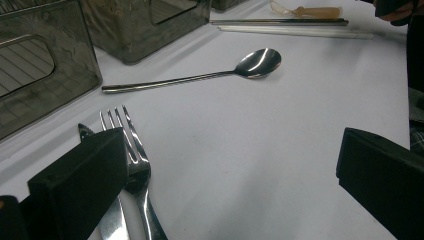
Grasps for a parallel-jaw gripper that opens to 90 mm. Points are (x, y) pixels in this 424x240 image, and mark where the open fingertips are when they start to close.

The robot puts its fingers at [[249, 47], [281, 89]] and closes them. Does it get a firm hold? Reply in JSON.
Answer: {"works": true}

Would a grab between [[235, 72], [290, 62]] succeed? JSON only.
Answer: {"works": false, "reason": "slips"}

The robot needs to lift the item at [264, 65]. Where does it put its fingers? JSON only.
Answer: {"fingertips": [[230, 50], [293, 83]]}

